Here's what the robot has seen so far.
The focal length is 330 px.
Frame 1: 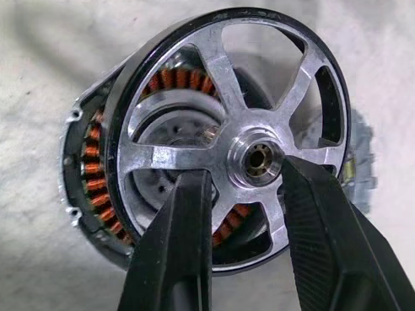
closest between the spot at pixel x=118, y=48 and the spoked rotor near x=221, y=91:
spoked rotor near x=221, y=91
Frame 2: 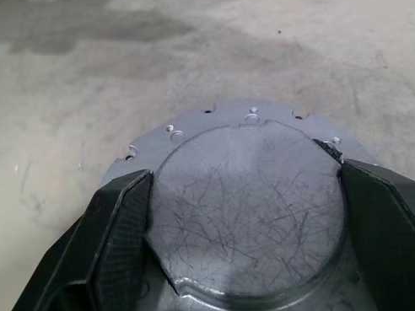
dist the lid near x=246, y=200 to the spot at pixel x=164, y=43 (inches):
5.1
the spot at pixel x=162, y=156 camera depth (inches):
4.4
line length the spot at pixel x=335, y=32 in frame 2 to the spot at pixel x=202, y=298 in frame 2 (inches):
6.4
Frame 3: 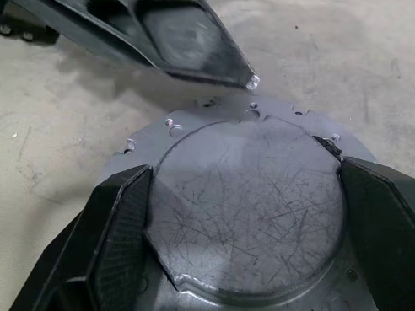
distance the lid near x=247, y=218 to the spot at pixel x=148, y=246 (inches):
1.1
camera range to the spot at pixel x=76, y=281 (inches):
2.3
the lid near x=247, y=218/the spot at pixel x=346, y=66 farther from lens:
spot at pixel x=346, y=66
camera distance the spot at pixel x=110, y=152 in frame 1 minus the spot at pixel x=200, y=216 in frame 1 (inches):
1.0
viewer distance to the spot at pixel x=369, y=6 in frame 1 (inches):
7.8
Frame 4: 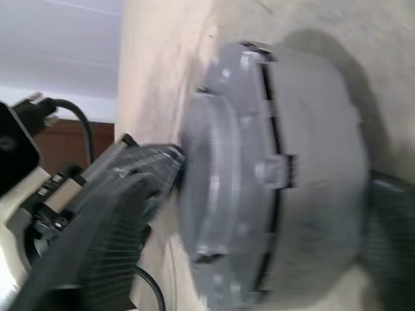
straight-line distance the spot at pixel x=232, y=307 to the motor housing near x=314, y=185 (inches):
1.6
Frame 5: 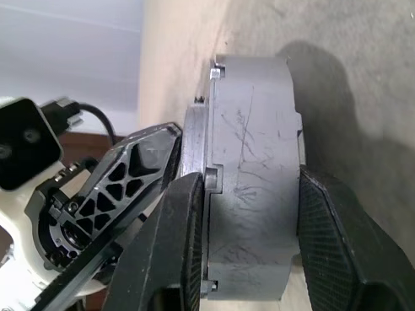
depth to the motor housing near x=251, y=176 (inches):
3.5
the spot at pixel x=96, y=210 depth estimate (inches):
6.2
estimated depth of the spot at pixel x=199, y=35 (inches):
11.2
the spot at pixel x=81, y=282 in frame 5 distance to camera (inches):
6.3
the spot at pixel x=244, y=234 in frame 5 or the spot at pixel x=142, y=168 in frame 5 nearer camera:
spot at pixel x=244, y=234 in frame 5
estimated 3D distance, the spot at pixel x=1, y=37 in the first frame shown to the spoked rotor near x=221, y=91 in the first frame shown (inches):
3.2
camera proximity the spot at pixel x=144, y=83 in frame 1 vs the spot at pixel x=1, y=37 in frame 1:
spot at pixel x=144, y=83 in frame 1
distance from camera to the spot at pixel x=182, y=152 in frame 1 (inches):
3.9
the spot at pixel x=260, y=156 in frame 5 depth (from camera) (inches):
3.6
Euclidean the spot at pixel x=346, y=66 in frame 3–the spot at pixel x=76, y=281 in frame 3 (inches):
6.2
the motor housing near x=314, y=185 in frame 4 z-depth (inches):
3.1
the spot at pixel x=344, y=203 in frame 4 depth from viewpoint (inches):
3.2
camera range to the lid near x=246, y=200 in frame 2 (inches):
3.8
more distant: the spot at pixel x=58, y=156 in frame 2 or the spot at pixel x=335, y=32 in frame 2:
spot at pixel x=335, y=32 in frame 2
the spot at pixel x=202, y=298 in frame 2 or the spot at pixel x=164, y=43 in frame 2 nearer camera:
spot at pixel x=202, y=298 in frame 2
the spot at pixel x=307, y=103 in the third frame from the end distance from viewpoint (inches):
6.0
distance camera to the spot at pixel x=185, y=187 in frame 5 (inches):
3.2
